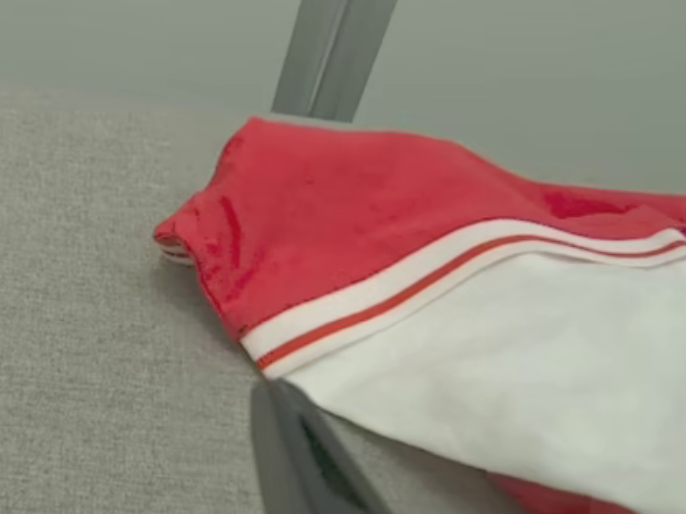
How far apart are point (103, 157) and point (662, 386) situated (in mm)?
212

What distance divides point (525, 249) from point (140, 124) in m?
0.187

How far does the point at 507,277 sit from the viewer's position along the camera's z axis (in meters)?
0.250

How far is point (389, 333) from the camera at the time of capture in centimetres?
24.0

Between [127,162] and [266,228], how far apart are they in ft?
0.328

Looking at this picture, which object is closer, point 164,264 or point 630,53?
point 164,264

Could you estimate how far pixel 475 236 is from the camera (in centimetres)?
25.9

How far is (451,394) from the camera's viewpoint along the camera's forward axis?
0.226 m

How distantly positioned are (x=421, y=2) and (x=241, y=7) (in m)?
0.143

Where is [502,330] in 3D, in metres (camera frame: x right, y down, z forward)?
(0.040, 0.020, 0.239)

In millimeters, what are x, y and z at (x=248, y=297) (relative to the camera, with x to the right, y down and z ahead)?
(-27, 11, 245)

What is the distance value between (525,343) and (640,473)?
44mm

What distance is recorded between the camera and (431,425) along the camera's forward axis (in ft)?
0.740

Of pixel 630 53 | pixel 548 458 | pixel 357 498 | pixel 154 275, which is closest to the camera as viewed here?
pixel 357 498

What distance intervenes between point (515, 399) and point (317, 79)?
1.831 ft

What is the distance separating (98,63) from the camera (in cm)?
68.5

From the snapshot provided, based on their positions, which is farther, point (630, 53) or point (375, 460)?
point (630, 53)

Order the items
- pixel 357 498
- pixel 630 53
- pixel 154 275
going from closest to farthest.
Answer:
pixel 357 498
pixel 154 275
pixel 630 53

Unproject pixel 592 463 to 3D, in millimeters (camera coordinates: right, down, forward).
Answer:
(55, 48, 208)

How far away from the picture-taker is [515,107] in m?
0.801

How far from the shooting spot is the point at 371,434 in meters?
0.232

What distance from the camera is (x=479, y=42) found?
2.497ft

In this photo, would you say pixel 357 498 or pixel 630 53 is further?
pixel 630 53
